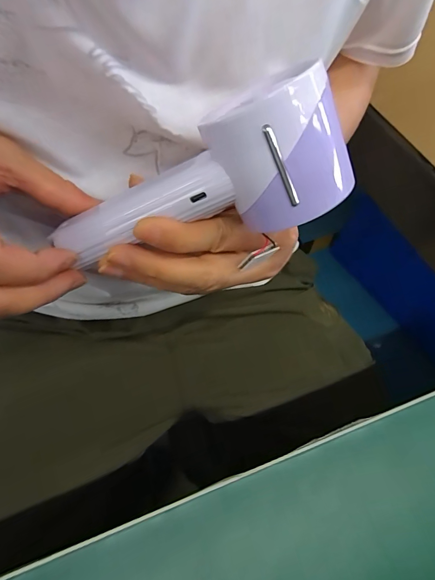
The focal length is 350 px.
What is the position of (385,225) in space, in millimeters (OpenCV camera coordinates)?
(502, -192, 1037)

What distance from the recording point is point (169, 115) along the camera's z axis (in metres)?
0.207

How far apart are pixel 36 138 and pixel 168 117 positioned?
80 mm

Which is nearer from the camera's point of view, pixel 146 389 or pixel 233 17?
pixel 233 17

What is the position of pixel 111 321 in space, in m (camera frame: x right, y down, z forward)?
(-0.106, 0.032, 0.349)

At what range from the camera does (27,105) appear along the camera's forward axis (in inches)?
7.79

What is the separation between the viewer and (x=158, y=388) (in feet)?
1.162

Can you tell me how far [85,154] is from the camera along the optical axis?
0.228m

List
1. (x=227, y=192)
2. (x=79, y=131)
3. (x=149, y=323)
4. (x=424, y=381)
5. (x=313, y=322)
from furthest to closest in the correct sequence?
(x=424, y=381)
(x=313, y=322)
(x=149, y=323)
(x=79, y=131)
(x=227, y=192)

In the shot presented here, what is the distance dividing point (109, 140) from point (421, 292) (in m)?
0.958

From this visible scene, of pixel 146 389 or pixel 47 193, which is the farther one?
pixel 146 389

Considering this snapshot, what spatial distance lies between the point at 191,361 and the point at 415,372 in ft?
2.600

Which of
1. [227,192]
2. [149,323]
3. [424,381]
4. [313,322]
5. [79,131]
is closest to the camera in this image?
[227,192]

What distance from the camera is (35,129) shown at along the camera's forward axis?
206 millimetres

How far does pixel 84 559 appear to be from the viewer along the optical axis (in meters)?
0.153

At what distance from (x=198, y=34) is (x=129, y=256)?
0.124 metres

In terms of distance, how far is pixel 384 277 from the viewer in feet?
3.416

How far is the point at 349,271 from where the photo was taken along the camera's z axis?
44.37 inches

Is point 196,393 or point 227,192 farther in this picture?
point 196,393

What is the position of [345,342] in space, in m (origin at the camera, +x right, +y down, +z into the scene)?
(0.143, 0.059, 0.388)

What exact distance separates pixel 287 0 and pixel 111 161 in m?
0.140

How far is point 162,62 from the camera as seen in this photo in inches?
7.45

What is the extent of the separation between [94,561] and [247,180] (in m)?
0.184
